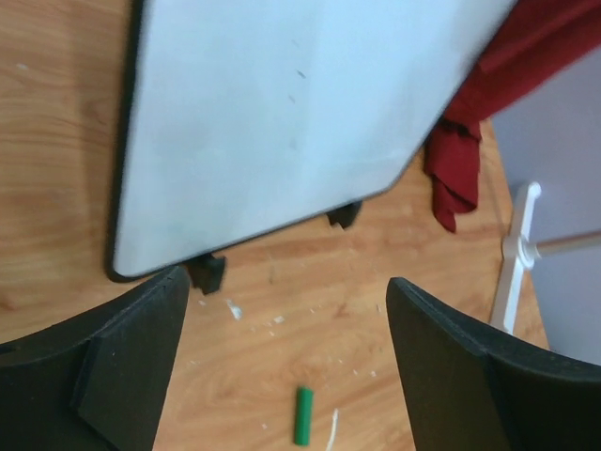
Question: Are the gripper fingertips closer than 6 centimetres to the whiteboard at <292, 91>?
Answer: no

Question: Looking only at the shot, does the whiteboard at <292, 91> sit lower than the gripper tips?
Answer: no

